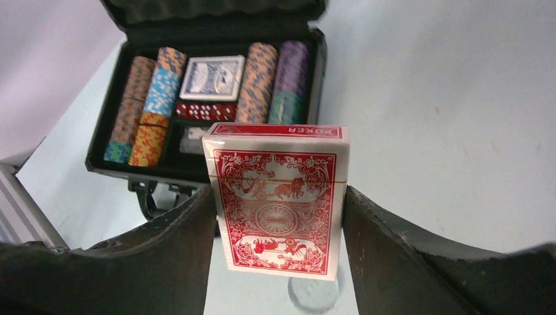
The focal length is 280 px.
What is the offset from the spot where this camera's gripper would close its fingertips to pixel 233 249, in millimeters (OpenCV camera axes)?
(-26, 34, 9)

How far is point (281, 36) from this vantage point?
14.26 inches

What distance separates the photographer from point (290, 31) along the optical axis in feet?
1.168

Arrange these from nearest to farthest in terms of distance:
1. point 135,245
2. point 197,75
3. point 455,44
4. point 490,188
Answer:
point 135,245
point 490,188
point 455,44
point 197,75

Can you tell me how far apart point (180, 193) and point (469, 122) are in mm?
356

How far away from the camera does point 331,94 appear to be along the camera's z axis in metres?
0.373

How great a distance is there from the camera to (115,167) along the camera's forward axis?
15.17 inches

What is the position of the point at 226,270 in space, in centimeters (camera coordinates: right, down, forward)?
(-6.8, 14.0, 35.3)

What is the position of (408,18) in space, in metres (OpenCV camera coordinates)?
(0.169, -0.186, 0.371)

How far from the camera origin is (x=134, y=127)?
1.341 feet

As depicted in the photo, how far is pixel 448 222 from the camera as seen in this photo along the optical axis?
0.981ft

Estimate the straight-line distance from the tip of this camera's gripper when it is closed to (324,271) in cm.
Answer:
5.2

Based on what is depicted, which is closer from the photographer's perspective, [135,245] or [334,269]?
[135,245]

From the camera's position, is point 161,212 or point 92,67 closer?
point 161,212

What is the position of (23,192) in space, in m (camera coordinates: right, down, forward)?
(-0.454, 0.060, 0.494)

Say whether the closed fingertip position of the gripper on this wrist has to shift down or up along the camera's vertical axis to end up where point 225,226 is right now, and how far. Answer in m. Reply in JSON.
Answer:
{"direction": "down", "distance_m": 0.019}

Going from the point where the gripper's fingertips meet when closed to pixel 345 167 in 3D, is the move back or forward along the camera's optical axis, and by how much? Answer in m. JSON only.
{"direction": "back", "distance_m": 0.029}

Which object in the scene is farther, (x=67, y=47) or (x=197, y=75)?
(x=67, y=47)

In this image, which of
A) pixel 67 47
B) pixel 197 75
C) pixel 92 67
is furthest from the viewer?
pixel 92 67

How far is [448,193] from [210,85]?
1.085 feet

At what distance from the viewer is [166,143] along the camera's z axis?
0.399 m

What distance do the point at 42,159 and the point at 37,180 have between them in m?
0.039

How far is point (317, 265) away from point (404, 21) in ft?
1.159

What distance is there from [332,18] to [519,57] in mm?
232

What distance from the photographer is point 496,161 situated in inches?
11.83

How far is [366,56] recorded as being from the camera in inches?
14.70

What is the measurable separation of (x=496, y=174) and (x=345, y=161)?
27.0cm
